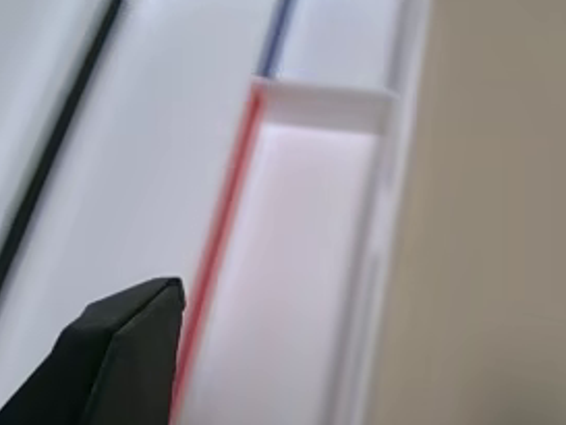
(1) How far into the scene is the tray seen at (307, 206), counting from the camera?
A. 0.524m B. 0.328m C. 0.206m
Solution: C
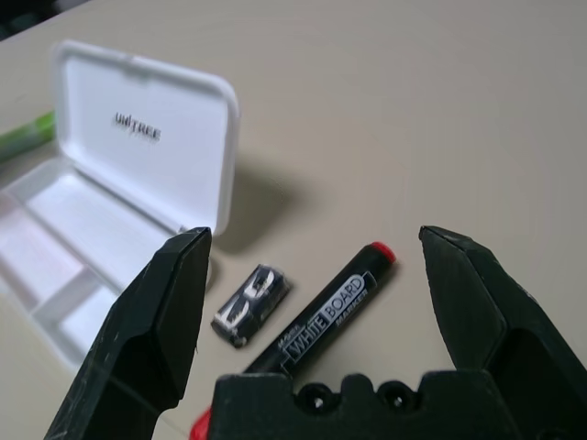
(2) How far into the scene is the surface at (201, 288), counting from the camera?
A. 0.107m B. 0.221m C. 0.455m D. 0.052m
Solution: A
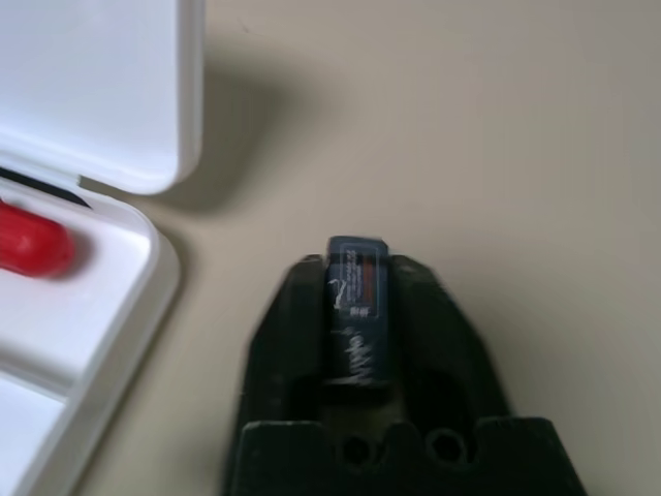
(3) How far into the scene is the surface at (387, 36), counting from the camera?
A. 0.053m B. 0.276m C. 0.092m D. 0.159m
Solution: D
